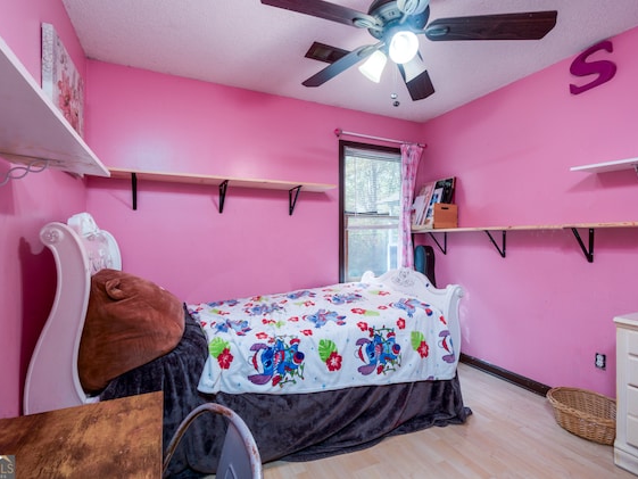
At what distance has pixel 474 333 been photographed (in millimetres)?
3001

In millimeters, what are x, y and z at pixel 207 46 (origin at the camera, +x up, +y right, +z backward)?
(1308, -760, -2065)

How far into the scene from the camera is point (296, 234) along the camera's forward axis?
291 centimetres

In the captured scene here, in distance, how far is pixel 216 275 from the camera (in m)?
2.57

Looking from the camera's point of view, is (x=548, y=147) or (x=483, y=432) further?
(x=548, y=147)

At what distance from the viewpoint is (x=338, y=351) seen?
184 centimetres

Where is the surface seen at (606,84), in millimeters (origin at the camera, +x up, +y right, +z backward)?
(1028, 1904, -2139)

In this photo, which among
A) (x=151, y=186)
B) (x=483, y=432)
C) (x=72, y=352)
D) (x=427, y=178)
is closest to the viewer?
(x=72, y=352)

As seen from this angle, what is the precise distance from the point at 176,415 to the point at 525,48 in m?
3.11

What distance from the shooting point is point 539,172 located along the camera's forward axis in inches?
98.7

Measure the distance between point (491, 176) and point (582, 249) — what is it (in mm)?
933

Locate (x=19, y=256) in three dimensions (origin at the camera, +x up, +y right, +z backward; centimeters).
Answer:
(-7, -122, -121)

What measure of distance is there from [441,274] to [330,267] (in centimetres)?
123

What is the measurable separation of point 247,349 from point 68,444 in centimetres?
100

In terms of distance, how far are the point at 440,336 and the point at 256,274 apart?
5.05 ft

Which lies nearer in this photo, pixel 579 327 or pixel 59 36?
pixel 59 36

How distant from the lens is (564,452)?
182cm

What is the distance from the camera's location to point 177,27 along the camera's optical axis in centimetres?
188

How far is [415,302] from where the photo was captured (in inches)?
88.1

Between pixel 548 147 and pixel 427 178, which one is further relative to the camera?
pixel 427 178

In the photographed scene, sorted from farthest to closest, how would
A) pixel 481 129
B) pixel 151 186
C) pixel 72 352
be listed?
pixel 481 129, pixel 151 186, pixel 72 352

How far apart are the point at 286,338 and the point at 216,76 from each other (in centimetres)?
210
